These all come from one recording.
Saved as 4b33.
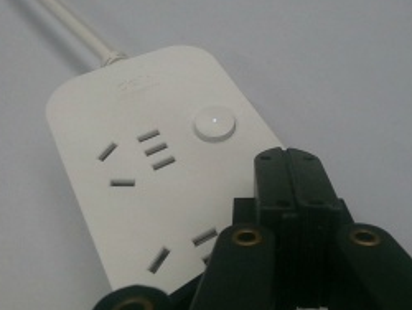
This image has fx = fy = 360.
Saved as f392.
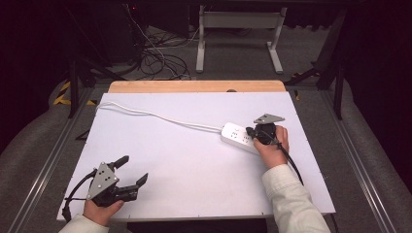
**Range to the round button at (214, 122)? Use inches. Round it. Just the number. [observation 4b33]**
5

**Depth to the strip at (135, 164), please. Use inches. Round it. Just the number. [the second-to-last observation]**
5

